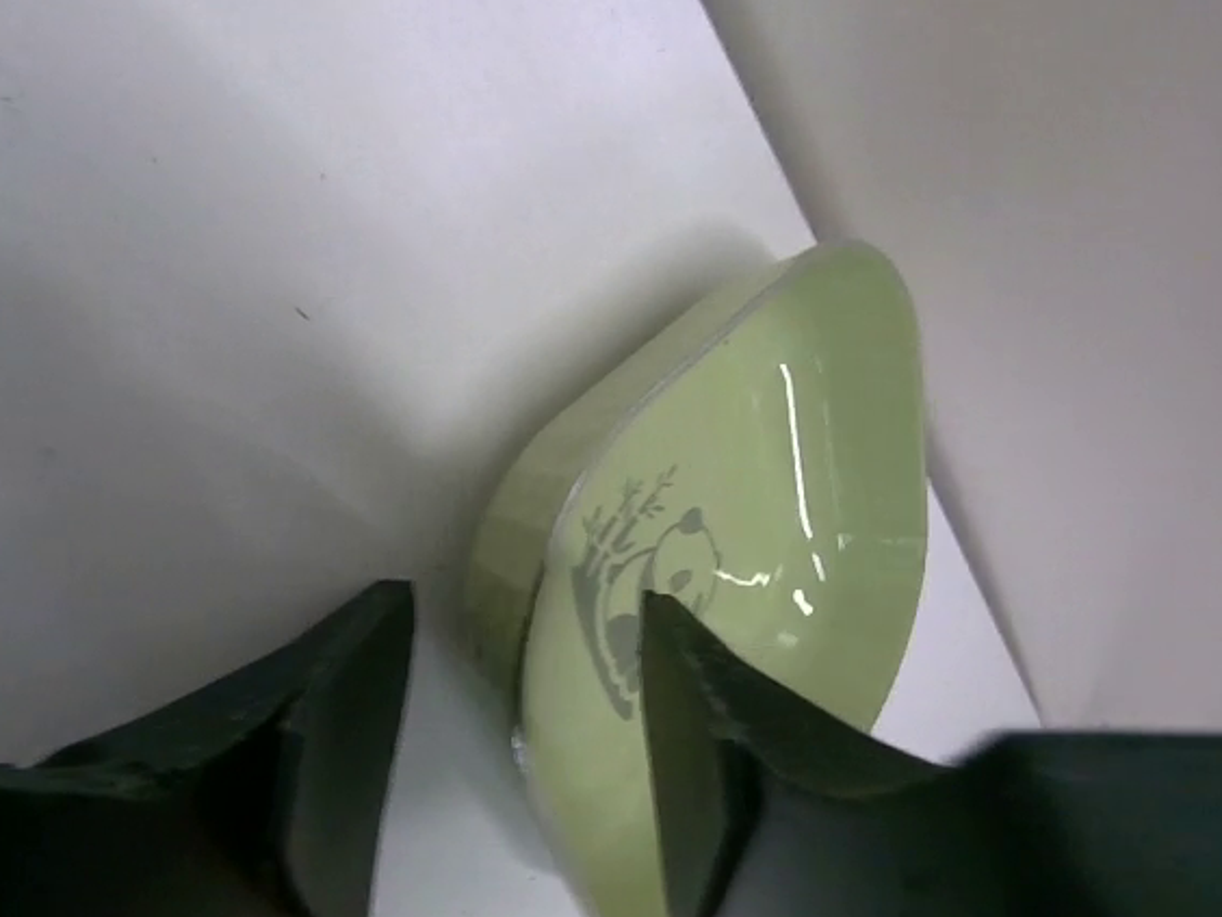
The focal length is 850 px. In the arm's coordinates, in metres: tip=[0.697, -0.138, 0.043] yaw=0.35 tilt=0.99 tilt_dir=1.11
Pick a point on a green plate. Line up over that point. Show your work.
Green plate: at (737, 475)
Where the gripper would land: (495, 597)
Offset right in the picture ≈ 0.063 m
Offset up in the picture ≈ 0.013 m
Picture right, in the arm's axes = (cos(yaw), sin(yaw)) = (cos(0.35), sin(0.35)) = (0.939, 0.343)
Picture up, in the arm's axes = (-sin(yaw), cos(yaw)) = (-0.343, 0.939)
Move = offset right · picture right + offset up · picture up = 0.063 · (0.939, 0.343) + 0.013 · (-0.343, 0.939) = (0.055, 0.034) m
Target = tip + move = (0.697, -0.138) + (0.055, 0.034) = (0.752, -0.104) m
Length of the move = √(0.055² + 0.034²) = 0.065 m
Lined up before moving (within 0.02 m)? 0.065 ≥ 0.02, so no
